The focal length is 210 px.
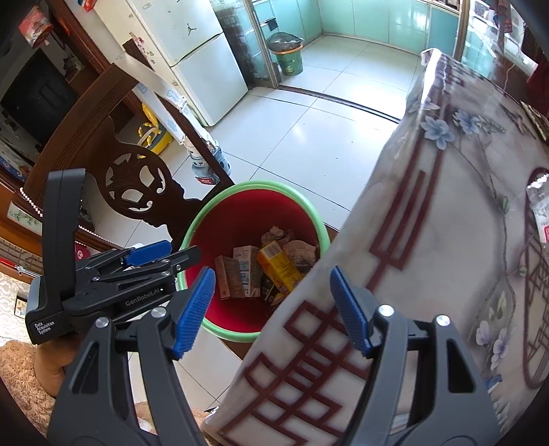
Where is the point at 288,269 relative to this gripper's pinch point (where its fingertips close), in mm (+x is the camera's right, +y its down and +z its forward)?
(26, 65, 257)

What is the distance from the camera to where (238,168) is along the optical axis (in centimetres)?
124.7

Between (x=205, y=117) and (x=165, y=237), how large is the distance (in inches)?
35.86

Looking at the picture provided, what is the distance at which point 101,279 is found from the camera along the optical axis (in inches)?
4.42

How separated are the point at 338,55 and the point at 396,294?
2238 millimetres

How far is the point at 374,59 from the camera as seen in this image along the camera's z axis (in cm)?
145.1

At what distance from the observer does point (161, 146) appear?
1.492 metres

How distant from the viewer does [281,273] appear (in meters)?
0.381

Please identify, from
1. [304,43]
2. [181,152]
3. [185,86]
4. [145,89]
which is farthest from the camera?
[304,43]

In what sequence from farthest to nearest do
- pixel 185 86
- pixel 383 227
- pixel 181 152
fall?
pixel 181 152 → pixel 185 86 → pixel 383 227

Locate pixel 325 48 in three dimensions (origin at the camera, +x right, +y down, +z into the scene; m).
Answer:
(0.554, -1.793, 1.693)

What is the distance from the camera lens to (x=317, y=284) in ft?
0.656

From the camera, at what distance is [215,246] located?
411 mm

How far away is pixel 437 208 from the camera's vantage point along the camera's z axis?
184 mm

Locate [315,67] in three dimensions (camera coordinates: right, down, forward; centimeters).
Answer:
(38.3, -133.7, 154.4)

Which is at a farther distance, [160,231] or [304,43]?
[304,43]

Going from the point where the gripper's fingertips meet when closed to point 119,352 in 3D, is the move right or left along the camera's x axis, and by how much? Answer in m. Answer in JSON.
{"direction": "left", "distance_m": 0.063}

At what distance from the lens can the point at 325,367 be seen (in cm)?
15.5

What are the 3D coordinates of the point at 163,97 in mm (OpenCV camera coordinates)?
(-229, -245, 347)

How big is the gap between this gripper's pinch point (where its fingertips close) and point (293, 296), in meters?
0.098

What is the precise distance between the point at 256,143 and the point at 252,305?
1.089 metres

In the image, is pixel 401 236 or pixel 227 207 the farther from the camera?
pixel 227 207

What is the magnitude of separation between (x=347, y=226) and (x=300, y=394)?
187 millimetres

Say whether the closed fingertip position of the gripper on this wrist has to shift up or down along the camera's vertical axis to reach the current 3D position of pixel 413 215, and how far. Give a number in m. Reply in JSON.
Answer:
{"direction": "up", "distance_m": 0.036}

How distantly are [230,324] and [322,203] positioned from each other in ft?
2.707

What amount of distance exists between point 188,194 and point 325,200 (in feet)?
2.776

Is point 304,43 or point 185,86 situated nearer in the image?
point 185,86
